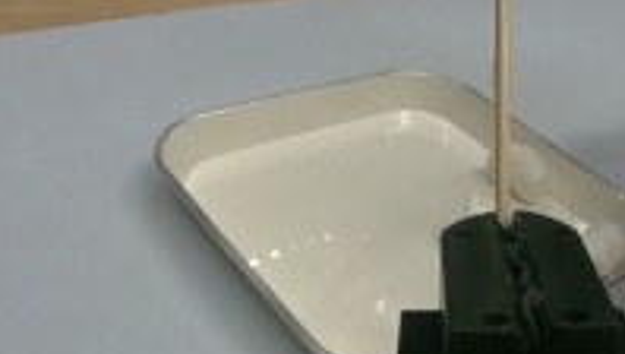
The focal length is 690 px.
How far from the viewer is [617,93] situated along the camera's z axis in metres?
0.376

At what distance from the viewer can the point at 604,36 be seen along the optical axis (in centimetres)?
44.0

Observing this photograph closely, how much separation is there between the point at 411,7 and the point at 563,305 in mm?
391

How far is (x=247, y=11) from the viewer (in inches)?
16.37

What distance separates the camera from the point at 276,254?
0.248 meters

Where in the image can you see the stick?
(503,45)

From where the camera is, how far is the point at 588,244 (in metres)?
0.264

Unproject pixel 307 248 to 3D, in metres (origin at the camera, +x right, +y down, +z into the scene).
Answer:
(-0.001, 0.026, 0.252)

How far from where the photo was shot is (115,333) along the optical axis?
0.217 metres

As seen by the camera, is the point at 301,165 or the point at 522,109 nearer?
the point at 301,165

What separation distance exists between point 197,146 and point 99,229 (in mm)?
50

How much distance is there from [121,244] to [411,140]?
134 millimetres

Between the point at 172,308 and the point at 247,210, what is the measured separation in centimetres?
5.3

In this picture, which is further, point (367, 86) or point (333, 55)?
point (333, 55)

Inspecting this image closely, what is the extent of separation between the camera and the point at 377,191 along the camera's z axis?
11.09 inches

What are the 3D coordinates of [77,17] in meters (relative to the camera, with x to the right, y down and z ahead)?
(-0.129, -0.089, 0.431)

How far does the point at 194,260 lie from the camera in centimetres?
24.5
